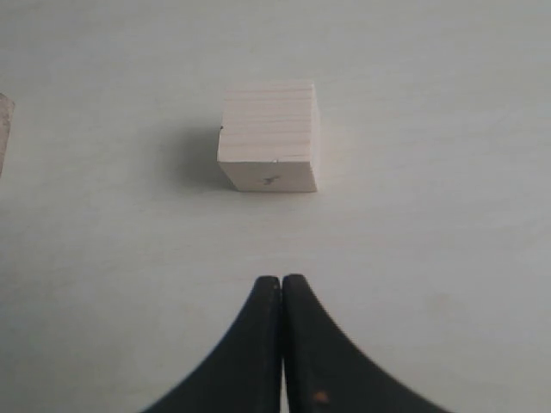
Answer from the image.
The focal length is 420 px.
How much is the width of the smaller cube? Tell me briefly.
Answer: Around 2.0 inches across.
